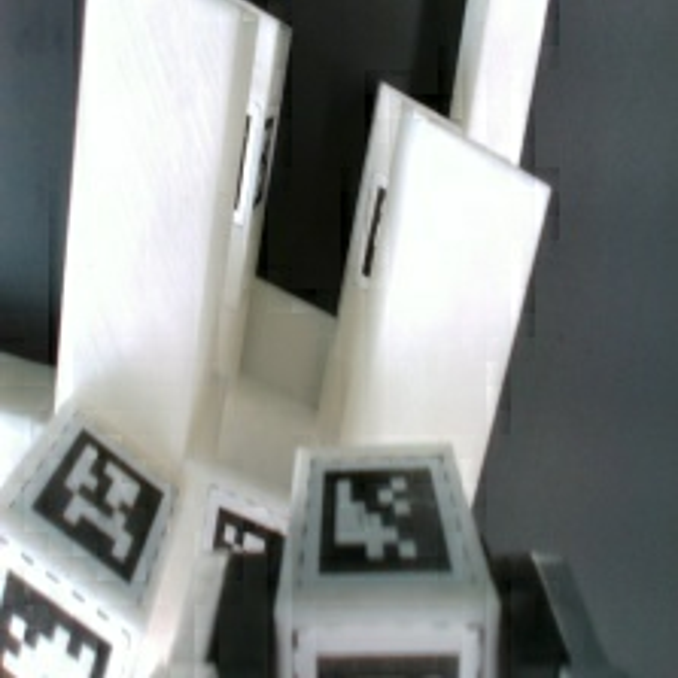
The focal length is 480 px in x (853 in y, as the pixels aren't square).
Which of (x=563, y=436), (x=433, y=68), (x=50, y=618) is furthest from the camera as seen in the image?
(x=563, y=436)

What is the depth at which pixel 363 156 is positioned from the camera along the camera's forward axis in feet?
0.67

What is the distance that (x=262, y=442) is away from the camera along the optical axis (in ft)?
0.62

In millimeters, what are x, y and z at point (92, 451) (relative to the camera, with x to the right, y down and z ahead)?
(-55, 14, 108)

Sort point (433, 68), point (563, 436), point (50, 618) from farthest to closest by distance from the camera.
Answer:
point (563, 436), point (433, 68), point (50, 618)

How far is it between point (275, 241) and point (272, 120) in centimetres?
3.3

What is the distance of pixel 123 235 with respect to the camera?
10.7 centimetres

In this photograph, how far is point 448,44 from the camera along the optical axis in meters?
0.20

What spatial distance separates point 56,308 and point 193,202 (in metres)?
0.14

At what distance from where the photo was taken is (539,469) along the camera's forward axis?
0.23 metres

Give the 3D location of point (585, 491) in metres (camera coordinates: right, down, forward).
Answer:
(0.120, 0.042, 0.234)

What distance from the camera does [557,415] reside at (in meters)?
0.23

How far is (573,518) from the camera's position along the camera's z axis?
23.7 cm

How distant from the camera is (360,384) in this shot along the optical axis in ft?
0.39

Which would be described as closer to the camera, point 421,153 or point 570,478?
point 421,153

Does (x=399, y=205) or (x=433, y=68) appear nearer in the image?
(x=399, y=205)

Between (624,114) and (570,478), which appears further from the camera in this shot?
(570,478)

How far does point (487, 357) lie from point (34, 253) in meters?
0.19

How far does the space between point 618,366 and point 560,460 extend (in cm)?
3.6

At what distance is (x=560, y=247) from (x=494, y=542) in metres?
0.09

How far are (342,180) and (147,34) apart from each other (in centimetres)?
11.3

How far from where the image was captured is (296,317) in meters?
0.21

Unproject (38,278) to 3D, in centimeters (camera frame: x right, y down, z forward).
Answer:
(-13.1, -1.5, 21.2)
